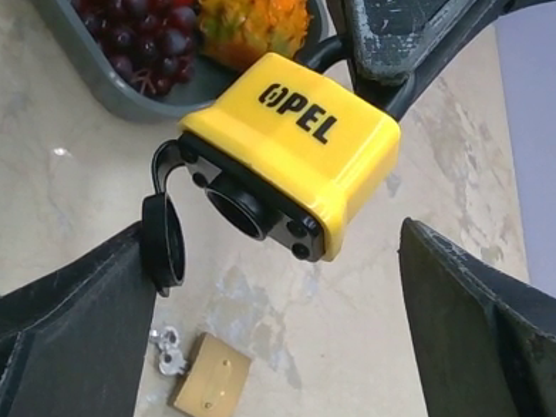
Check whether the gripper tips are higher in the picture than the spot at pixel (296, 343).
yes

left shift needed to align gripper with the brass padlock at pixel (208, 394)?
yes

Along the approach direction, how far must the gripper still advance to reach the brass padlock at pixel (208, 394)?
4.8 centimetres

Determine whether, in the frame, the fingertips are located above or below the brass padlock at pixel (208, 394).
above

